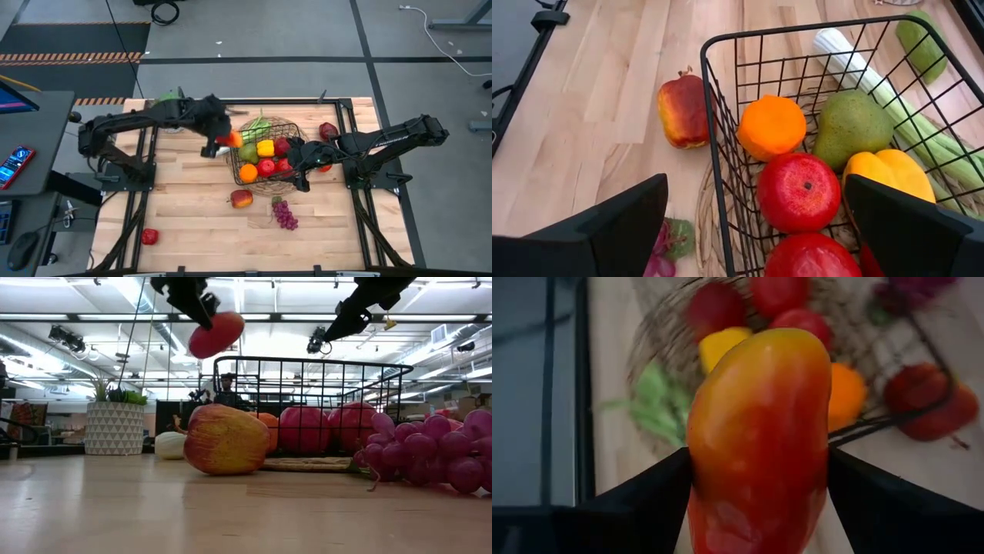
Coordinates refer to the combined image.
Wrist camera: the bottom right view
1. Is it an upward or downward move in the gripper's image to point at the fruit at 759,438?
up
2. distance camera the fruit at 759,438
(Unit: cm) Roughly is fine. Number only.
9
